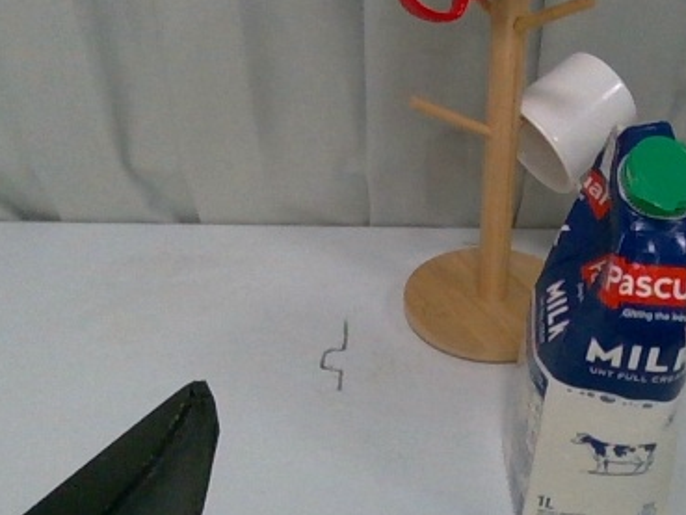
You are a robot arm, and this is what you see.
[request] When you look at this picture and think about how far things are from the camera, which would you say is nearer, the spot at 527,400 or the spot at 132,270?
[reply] The spot at 527,400
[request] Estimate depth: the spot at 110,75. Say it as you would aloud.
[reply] Fifty-six centimetres
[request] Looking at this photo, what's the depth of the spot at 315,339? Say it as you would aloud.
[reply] Fifty-two centimetres
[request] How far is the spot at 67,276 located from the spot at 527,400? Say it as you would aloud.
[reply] Thirty-nine centimetres
